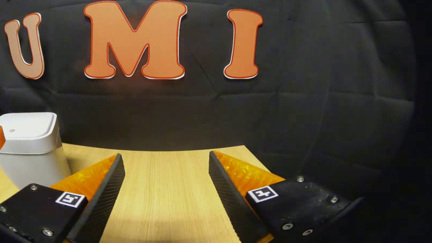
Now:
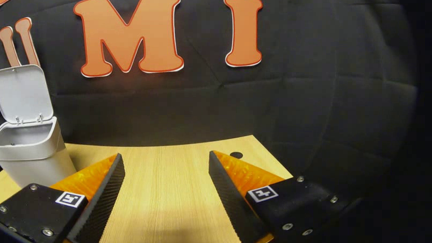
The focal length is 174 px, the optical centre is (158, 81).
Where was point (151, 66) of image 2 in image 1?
[153, 72]
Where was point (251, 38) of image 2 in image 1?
[249, 52]
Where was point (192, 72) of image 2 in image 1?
[191, 81]
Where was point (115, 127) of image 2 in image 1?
[112, 129]
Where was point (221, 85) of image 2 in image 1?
[217, 96]
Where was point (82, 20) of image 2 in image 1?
[91, 22]
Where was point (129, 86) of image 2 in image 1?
[130, 90]
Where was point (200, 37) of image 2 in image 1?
[202, 48]
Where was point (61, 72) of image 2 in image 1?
[64, 71]
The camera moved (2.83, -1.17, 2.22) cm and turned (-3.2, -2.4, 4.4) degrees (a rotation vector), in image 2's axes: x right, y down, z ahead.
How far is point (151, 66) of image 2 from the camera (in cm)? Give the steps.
In image 1: (153, 72)
Lens distortion: small
With the camera's turn undone = (153, 72) rotated by (3.2, 2.4, -4.4) degrees = (159, 62)
Disparity in x = 159 - 151 = 8 px, too small to triangulate
Estimated depth ~ 61.1 cm
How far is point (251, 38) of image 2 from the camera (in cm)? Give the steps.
In image 1: (249, 52)
Lens distortion: too large to triangulate
Estimated depth ~ 58.2 cm
